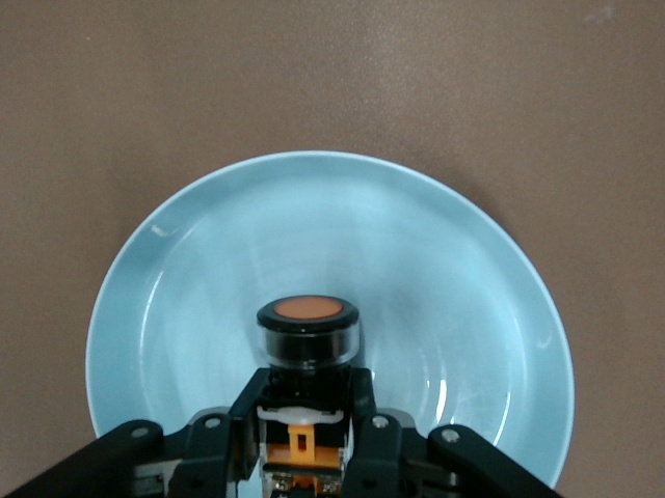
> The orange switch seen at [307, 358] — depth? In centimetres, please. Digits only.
12.7
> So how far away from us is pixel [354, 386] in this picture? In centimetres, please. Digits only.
14.3
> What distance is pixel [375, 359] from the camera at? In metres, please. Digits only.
0.163
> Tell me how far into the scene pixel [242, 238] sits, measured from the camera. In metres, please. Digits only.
0.161
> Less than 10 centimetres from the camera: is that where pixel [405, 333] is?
No.
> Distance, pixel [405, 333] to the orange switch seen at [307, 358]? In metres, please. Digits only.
0.050
